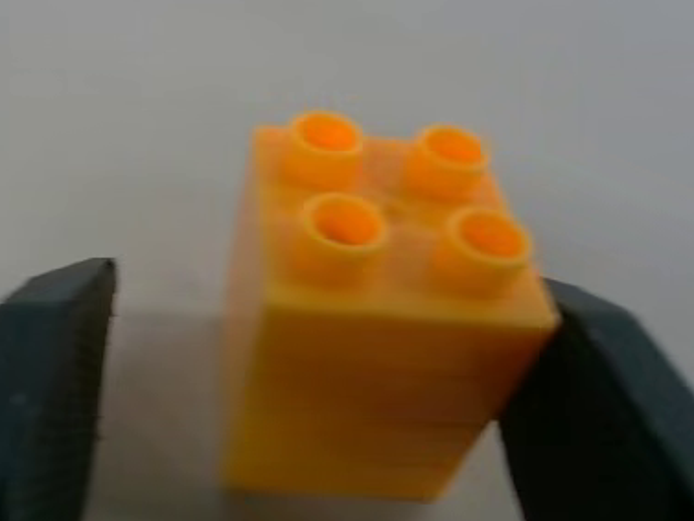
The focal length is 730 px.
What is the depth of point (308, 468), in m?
0.095
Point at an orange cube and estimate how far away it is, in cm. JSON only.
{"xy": [385, 313], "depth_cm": 7.5}
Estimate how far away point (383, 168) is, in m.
0.093
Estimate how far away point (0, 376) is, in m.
0.067
